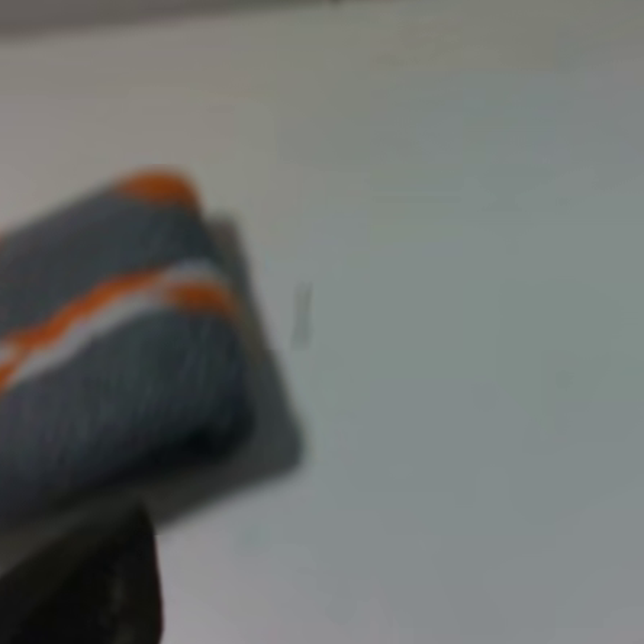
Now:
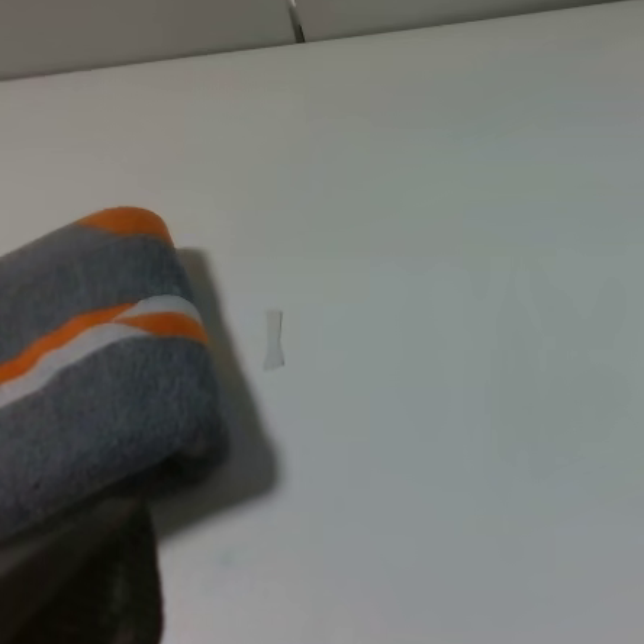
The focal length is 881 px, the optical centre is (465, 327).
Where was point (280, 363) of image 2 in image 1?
[306, 339]
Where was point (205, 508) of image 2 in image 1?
[229, 482]
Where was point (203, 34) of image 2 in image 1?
out of view
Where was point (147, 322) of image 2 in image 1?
[174, 292]
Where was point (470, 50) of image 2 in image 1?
[512, 19]
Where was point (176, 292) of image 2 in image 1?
[203, 261]
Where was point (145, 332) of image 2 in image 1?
[172, 302]
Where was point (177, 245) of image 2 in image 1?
[208, 211]
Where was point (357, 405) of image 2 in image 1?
[384, 384]
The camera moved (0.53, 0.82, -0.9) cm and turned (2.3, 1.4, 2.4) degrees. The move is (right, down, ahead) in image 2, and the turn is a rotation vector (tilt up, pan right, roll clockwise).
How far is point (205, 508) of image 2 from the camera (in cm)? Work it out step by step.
Match in image 1: (229, 482)
Lens distortion: small
Corrected for the turn = (229, 482) rotated by (-2.3, -1.4, -2.4) degrees = (211, 530)
Shift in y = 530 - 508 = 22 px
Pixels from centre = 530 - 327 = 203 px
Depth = (focal length * move down - pixels from centre * move ahead) / shift = (881 * 0.82 - 203 * (-0.9)) / 22 = (722.42 - (-182.7)) / 22 = 905.12 / 22 = 41.1 cm
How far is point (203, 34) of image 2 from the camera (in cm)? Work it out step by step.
Match in image 1: out of view, so can't triangulate
Depth ≈ 63.9 cm
